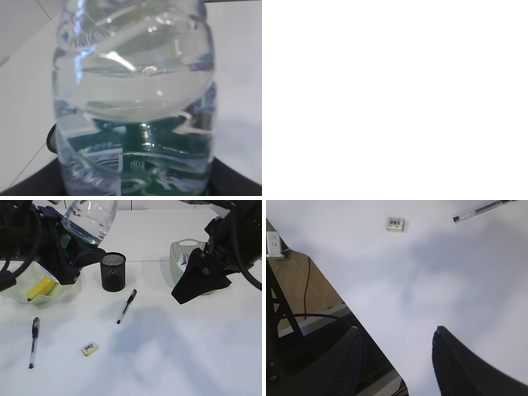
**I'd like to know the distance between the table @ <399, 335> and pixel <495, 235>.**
9.5 inches

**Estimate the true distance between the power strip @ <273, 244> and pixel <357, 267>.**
51.6 inches

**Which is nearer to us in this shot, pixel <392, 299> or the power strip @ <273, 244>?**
pixel <392, 299>

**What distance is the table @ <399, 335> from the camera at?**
14.5 inches

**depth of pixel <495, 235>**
13.5 inches

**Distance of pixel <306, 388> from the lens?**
2.5 inches

